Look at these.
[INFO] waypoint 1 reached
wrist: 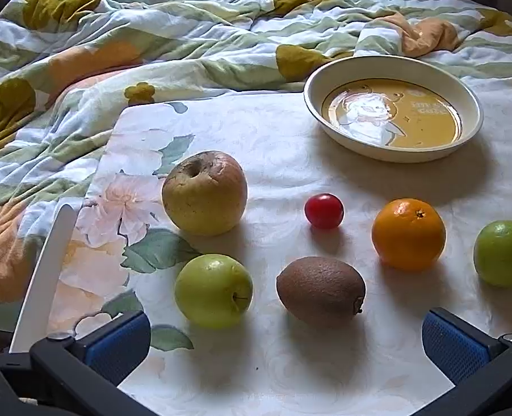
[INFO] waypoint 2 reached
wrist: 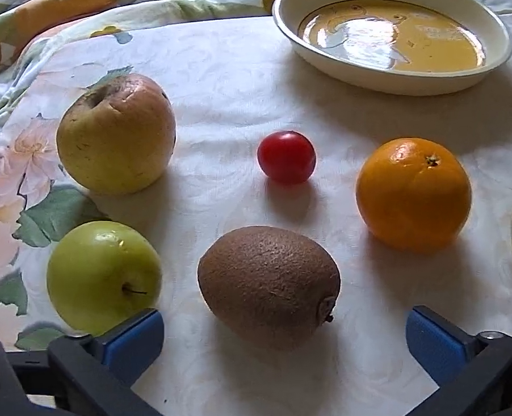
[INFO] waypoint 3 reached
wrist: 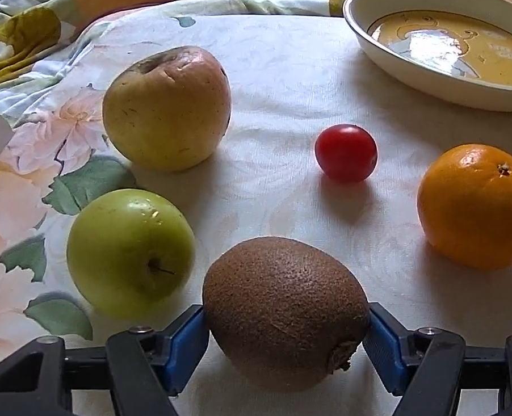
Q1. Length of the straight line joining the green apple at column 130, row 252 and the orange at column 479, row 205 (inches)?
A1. 5.3

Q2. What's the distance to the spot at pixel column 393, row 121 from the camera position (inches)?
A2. 9.8

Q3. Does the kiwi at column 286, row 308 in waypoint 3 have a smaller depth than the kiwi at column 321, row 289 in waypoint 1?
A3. Yes.

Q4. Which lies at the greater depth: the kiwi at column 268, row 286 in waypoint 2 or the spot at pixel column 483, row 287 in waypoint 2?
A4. spot at pixel column 483, row 287 in waypoint 2

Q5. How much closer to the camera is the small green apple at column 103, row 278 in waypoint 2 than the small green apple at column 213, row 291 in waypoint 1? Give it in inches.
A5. 4.2

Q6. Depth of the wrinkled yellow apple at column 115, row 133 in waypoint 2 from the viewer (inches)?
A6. 8.1

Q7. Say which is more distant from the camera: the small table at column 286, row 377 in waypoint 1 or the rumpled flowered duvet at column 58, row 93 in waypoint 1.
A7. rumpled flowered duvet

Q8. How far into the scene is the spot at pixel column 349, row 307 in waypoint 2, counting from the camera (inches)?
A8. 7.4

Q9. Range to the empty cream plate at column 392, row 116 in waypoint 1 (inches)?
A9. 17.6

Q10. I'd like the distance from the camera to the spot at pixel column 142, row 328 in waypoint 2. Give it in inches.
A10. 5.0

